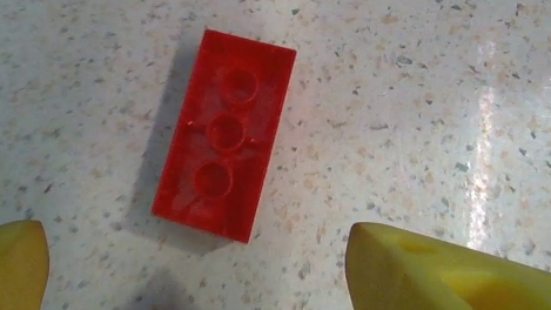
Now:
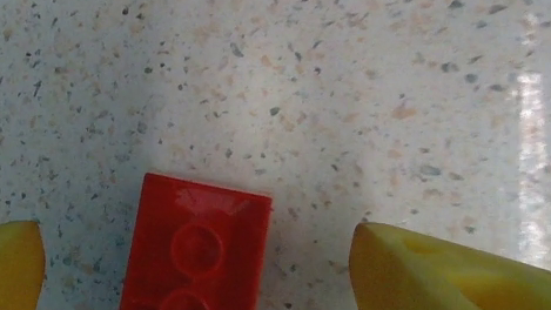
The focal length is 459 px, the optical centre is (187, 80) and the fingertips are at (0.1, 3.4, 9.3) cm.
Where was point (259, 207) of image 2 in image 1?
[287, 56]
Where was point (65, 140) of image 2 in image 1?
[129, 21]
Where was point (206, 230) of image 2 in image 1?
[246, 72]
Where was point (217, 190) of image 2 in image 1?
[258, 44]
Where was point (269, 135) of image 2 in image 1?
[290, 28]
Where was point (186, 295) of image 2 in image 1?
[228, 116]
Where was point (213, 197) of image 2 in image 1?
[253, 50]
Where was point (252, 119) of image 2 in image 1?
[277, 16]
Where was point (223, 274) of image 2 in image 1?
[256, 104]
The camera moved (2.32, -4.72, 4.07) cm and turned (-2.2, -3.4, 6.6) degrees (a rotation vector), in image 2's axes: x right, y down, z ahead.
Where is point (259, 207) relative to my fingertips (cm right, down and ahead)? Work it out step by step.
Same point in image 1: (287, 56)
Lens distortion: small
With the camera's turn undone = (287, 56) rotated by (2.2, 3.4, -6.6) degrees = (312, 25)
Parallax in y = 25 - 207 = -182 px
Pixels from centre = 25 - 80 = -55 px
Depth = (focal length * move down - pixels from centre * move ahead) / parallax = (459 * (-4.72) - (-55) * 4.07) / (-182) = (-2166.48 - (-223.85)) / (-182) = -1942.63 / (-182) = 10.7 cm
Right of the camera = (x - centre x) * depth / focal length = (259 - 187) * 10.7 / 459 = 1.7 cm
Down from the camera = (y - centre y) * depth / focal length = (207 - 80) * 10.7 / 459 = 3.0 cm
Offset = (right, down, depth) - fingertips = (1.7, 3.0, 10.7) - (0.1, 3.4, 9.3) = (1.6, -0.4, 1.4) cm
Is that point where the fingertips would close? maybe
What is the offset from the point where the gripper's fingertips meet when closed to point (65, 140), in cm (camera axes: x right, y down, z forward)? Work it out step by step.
Same point in image 1: (129, 21)
Lens distortion: small
With the camera's turn undone = (129, 21) rotated by (2.2, 3.4, -6.6) degrees = (149, 9)
Parallax in y = 9 - 140 = -131 px
Pixels from centre = 9 - 80 = -71 px
Depth = (focal length * move down - pixels from centre * move ahead) / parallax = (459 * (-4.72) - (-71) * 4.07) / (-131) = (-2166.48 - (-288.97)) / (-131) = -1877.51 / (-131) = 14.3 cm
Right of the camera = (x - centre x) * depth / focal length = (65 - 187) * 14.3 / 459 = -3.8 cm
Down from the camera = (y - centre y) * depth / focal length = (140 - 80) * 14.3 / 459 = 1.9 cm
Offset = (right, down, depth) - fingertips = (-3.8, 1.9, 14.3) - (0.1, 3.4, 9.3) = (-3.9, -1.5, 5.0) cm
Is that point where the fingertips would close? no
